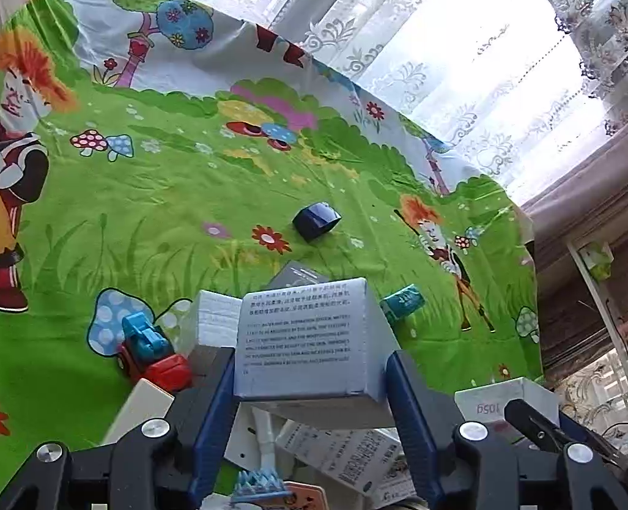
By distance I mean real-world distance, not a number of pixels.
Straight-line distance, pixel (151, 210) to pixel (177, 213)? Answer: 24 mm
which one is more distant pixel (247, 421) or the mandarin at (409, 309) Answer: not visible
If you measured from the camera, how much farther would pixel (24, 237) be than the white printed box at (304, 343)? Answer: 106 mm
